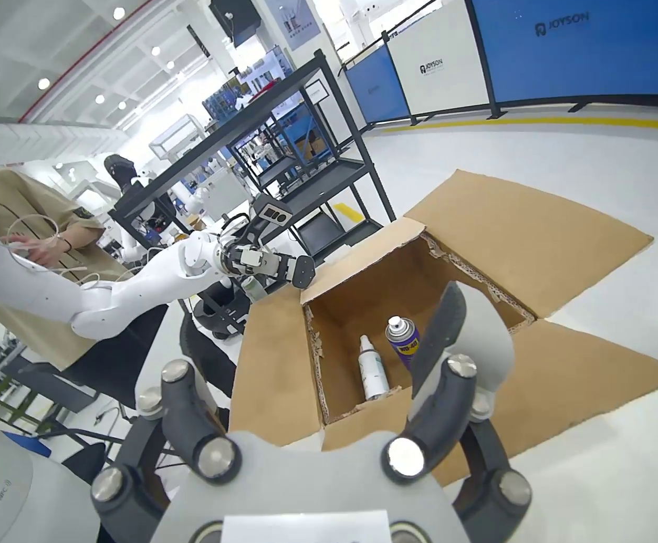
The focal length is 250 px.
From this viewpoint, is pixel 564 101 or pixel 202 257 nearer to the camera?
pixel 202 257

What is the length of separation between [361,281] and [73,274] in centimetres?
83.3

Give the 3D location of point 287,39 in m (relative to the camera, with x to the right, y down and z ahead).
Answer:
(-0.488, -2.705, 2.801)

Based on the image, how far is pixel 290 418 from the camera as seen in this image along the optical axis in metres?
0.272

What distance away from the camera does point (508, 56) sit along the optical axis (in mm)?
1867

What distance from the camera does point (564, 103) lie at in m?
1.862

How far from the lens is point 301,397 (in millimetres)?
288

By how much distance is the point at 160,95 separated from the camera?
424.2 cm

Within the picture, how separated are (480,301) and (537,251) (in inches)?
9.47

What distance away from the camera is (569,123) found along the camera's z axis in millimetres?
1658

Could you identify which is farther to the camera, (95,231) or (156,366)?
(95,231)

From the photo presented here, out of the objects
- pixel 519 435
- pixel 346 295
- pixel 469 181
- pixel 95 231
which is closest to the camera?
pixel 519 435

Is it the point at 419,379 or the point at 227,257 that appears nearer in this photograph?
the point at 419,379

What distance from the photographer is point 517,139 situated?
185.5 centimetres

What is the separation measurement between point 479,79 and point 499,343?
3.044 m

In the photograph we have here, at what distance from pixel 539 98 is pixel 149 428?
9.455 feet

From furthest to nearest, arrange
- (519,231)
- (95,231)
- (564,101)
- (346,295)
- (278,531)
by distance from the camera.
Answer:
(564,101), (95,231), (346,295), (519,231), (278,531)

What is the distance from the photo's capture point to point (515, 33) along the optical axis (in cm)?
170.9

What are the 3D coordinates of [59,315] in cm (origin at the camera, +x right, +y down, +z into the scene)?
(-52.5, 8.8, 45.2)

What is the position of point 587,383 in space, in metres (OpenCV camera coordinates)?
(0.154, 0.067, 0.141)

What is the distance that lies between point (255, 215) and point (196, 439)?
416 millimetres

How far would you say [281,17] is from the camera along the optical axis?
8.785 ft

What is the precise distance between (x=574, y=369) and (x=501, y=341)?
139 mm
